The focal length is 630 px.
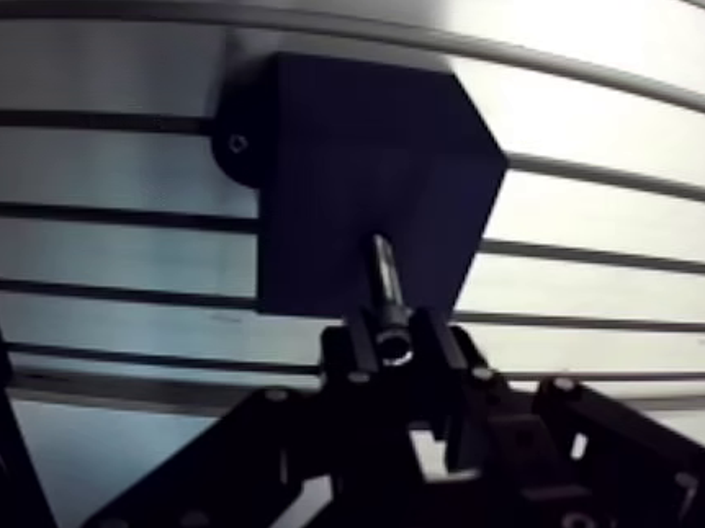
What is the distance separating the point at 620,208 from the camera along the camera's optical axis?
0.30 metres

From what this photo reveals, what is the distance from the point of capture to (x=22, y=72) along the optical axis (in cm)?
22.1

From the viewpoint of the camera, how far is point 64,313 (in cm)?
30.9

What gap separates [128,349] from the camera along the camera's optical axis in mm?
331

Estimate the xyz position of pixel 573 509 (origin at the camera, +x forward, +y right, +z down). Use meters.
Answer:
(0.087, 0.035, 0.037)

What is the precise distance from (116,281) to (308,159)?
0.16 metres

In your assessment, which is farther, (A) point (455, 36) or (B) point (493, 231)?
(B) point (493, 231)

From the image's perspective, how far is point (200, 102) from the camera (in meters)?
0.24

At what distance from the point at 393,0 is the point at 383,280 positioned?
4.33 inches

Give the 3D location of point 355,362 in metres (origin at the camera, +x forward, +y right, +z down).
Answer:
(0.147, 0.001, 0.023)

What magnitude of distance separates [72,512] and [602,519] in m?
0.46

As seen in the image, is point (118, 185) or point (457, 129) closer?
point (457, 129)

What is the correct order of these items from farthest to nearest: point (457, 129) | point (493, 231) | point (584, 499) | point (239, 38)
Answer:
point (493, 231) > point (239, 38) > point (457, 129) > point (584, 499)

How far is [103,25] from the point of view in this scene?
0.704 feet

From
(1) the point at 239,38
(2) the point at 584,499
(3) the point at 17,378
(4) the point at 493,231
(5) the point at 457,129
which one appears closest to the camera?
(2) the point at 584,499

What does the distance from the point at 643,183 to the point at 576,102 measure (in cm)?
7.1

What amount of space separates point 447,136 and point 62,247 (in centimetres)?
19.1

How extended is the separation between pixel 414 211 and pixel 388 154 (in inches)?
0.93

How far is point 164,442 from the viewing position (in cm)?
37.3

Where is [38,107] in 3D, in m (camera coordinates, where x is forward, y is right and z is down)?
(0.232, -0.129, -0.066)

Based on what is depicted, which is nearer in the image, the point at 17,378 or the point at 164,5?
the point at 164,5

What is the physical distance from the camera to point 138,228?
28.0 centimetres

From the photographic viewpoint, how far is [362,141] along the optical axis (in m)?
0.19
